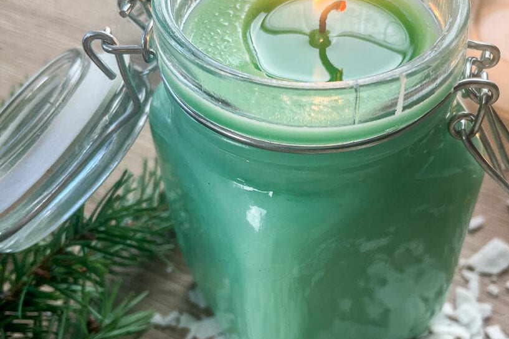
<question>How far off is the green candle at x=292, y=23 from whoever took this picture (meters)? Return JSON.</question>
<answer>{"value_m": 0.270}</answer>
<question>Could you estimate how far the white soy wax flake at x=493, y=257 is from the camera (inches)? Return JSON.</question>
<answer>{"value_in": 13.1}</answer>
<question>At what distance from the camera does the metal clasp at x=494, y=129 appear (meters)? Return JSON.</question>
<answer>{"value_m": 0.294}</answer>
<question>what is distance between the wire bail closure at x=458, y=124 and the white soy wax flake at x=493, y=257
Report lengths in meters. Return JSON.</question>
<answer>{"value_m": 0.079}</answer>
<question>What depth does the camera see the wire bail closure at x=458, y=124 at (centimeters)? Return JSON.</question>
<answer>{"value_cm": 26.7}</answer>
